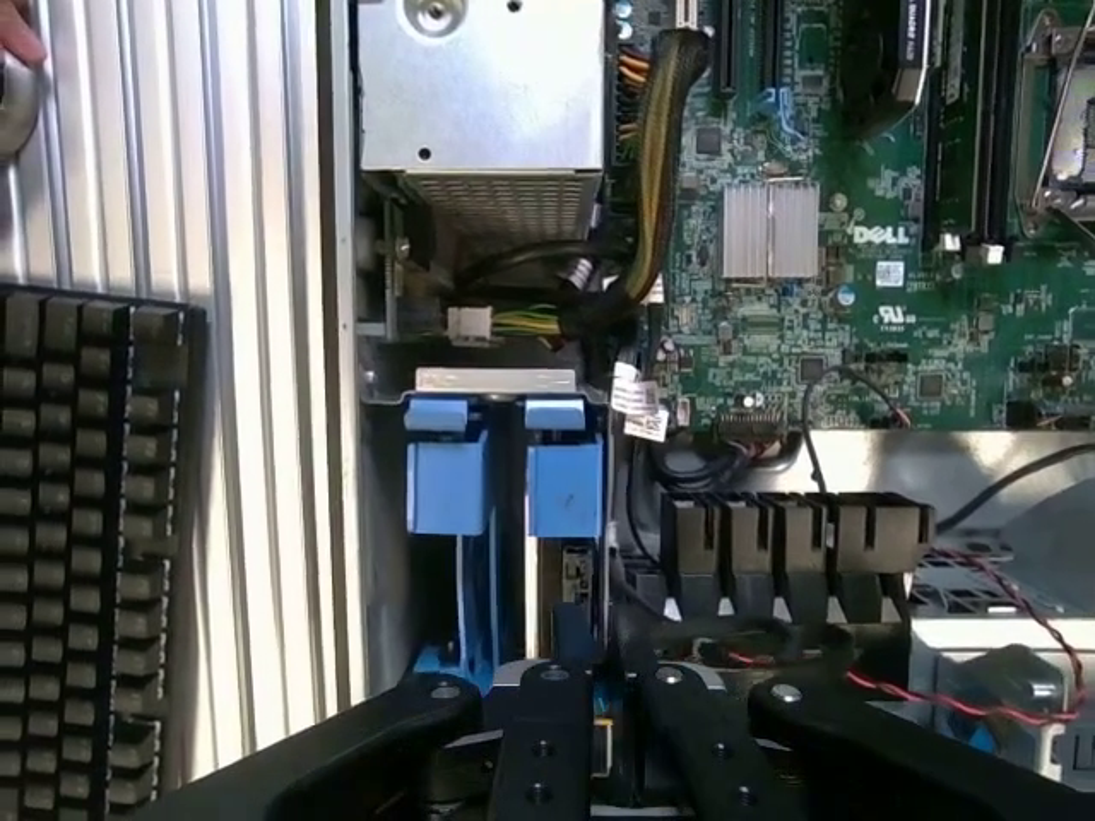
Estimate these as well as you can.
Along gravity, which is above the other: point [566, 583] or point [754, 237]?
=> point [566, 583]
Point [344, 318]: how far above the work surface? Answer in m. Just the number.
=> 0.171
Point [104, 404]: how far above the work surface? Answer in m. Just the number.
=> 0.041
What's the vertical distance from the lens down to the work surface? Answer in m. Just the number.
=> 0.344
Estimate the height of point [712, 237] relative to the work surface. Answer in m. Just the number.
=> 0.015
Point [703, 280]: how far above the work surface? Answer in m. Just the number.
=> 0.015
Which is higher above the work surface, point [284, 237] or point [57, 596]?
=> point [57, 596]
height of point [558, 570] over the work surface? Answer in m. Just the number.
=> 0.150
